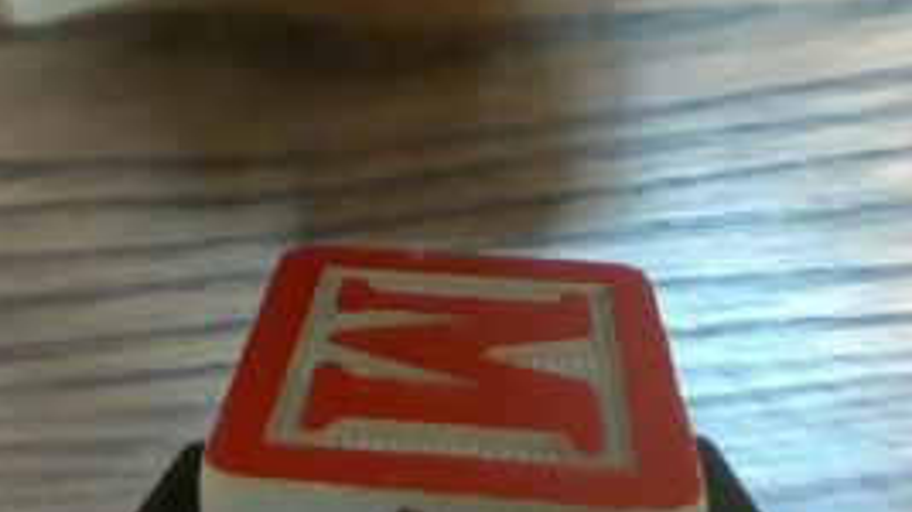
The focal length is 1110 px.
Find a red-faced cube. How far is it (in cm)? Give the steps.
Pixel: (449, 469)
Opposite edges: (203, 484), (701, 484)
Apparent size = 701 - 203 = 498 px
True size ≈ 3.1 cm
Distance = focal length · true size / apparent size = 1110 · 3.1 / 498 = 6.9 cm
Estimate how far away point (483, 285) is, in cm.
8.8
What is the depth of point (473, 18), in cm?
10.7
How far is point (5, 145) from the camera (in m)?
0.113
